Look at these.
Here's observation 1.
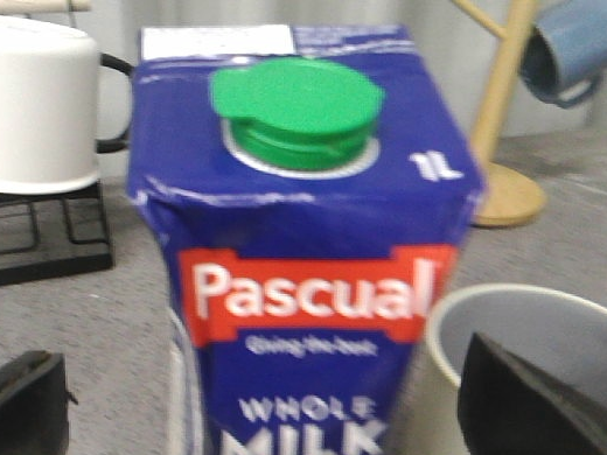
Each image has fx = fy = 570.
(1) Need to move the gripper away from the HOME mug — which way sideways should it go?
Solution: right
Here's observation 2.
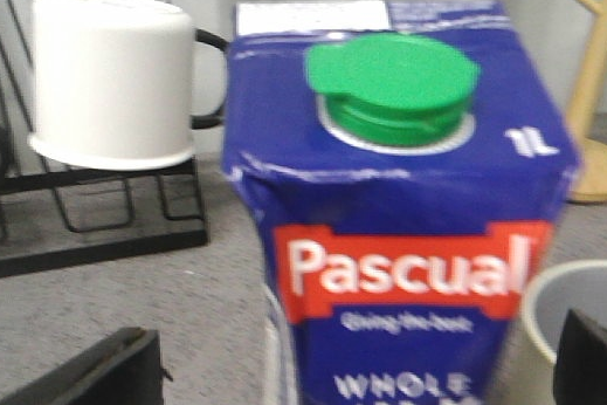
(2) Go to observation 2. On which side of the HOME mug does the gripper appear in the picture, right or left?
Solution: right
